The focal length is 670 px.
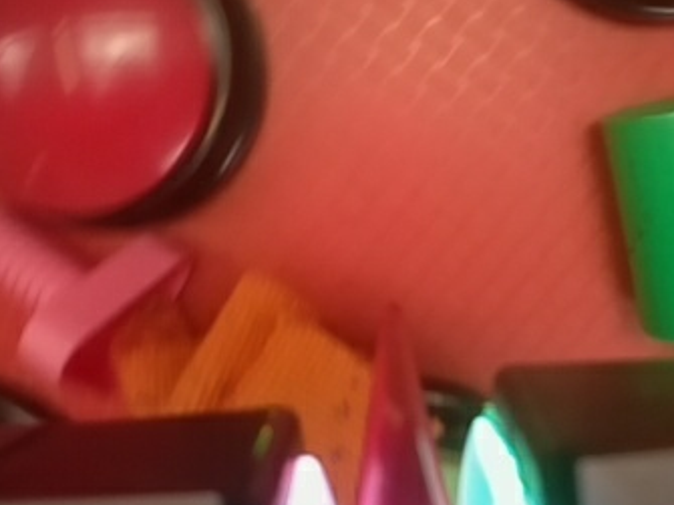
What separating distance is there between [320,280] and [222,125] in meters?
0.052

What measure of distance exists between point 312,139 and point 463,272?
57 mm

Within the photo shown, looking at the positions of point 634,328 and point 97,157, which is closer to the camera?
point 97,157

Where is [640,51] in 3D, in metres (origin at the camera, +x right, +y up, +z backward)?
(0.083, 0.055, -0.172)

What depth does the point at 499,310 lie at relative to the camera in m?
0.190

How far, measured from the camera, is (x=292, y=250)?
0.621 ft

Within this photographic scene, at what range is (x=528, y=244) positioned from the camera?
0.609ft

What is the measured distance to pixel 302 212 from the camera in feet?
0.613

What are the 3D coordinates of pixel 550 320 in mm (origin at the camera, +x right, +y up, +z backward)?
(62, -20, -191)

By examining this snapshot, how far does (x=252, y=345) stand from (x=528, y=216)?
0.273 feet

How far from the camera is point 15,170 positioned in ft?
0.519

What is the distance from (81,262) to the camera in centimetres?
18.6

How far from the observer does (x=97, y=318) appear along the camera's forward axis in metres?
0.162

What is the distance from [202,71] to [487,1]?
0.078m

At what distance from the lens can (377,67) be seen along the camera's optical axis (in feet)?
0.580

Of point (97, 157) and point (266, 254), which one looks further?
point (266, 254)

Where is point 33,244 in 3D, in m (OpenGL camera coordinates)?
(-0.081, 0.002, -0.181)

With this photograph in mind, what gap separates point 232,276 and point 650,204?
0.114 m

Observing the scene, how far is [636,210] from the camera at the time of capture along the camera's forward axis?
16.3cm

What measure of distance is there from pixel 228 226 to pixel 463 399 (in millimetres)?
84

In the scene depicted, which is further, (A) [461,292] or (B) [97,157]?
(A) [461,292]
